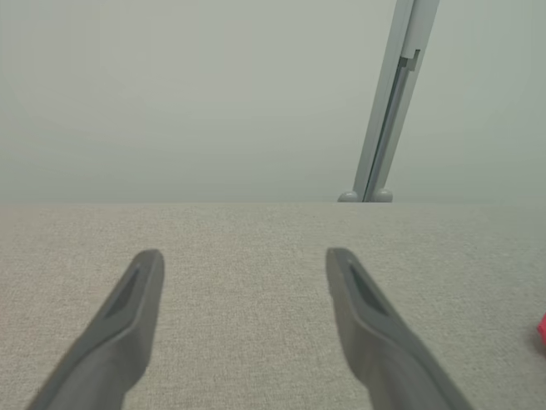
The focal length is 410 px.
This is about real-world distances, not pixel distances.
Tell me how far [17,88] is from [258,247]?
0.481 m

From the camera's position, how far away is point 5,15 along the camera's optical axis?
0.556 m

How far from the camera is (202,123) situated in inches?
27.27

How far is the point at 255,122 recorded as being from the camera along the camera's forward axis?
710 millimetres

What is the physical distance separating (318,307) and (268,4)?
0.492 metres

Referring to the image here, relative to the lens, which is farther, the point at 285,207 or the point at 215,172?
the point at 215,172

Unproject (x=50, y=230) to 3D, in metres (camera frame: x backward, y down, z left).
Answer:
(-0.387, 0.025, 0.217)

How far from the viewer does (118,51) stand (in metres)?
0.611

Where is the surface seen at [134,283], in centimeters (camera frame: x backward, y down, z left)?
(-8.8, 1.7, 3.1)

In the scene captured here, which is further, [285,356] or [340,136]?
[340,136]

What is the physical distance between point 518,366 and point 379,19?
56.2 centimetres

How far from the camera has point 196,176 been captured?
2.416ft

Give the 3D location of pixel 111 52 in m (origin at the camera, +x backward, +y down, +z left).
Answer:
(-0.610, -0.226, 0.241)

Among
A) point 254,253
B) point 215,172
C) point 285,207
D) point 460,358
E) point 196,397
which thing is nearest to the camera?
point 196,397

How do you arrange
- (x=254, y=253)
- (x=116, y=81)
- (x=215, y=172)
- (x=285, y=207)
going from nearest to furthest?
(x=254, y=253)
(x=285, y=207)
(x=116, y=81)
(x=215, y=172)

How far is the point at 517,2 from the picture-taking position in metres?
0.703

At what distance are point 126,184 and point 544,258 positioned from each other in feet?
2.021

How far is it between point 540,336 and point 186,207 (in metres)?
0.350

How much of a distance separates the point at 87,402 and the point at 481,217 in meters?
0.514

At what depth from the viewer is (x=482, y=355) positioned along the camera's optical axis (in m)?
0.287

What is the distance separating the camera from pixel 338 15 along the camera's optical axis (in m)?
0.655

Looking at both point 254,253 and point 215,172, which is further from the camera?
point 215,172

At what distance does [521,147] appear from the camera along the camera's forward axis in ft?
2.780
